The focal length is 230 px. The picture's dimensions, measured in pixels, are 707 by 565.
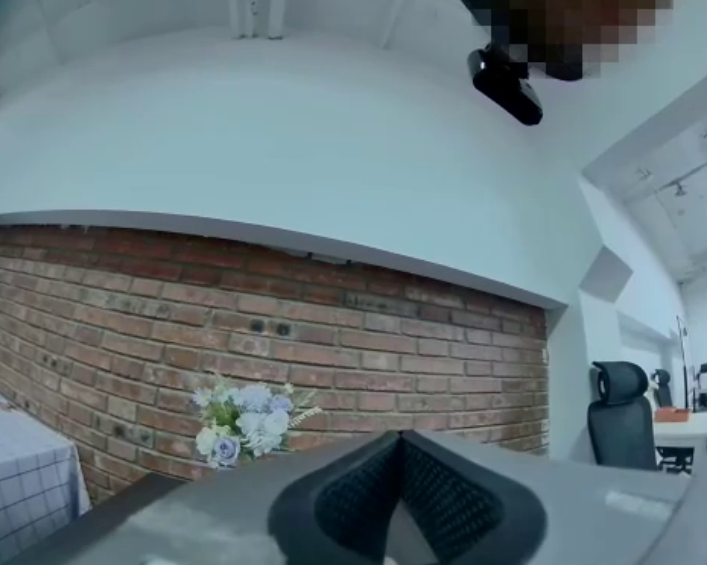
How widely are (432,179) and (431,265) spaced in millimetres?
328

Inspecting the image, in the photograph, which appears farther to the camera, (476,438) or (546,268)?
(546,268)

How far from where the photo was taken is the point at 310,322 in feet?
2.027

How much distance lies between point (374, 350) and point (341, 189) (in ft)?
1.514

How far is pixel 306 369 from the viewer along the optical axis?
22.45 inches

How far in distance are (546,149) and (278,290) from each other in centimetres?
155.3

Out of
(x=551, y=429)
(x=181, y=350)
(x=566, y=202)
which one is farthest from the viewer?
(x=566, y=202)

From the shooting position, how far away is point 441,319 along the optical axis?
0.694 meters

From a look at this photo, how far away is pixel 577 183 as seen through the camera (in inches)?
27.63

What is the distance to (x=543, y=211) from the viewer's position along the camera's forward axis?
859mm

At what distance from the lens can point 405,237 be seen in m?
0.615

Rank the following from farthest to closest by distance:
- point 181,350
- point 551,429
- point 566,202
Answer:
1. point 566,202
2. point 551,429
3. point 181,350

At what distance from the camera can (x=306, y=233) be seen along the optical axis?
0.563 m

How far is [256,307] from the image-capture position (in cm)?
60.5

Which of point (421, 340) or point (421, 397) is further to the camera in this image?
point (421, 340)

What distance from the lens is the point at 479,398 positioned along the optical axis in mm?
615

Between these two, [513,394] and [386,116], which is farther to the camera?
[386,116]

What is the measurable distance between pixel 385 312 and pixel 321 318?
18.7 centimetres

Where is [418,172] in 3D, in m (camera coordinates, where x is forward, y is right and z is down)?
(0.729, 0.210, -0.380)

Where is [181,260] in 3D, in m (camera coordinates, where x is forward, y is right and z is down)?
(0.609, -0.499, -0.074)

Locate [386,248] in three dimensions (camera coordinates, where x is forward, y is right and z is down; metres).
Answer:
(0.591, 0.085, -0.090)

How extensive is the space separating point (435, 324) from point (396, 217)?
349 millimetres

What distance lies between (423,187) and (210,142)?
67.6 cm
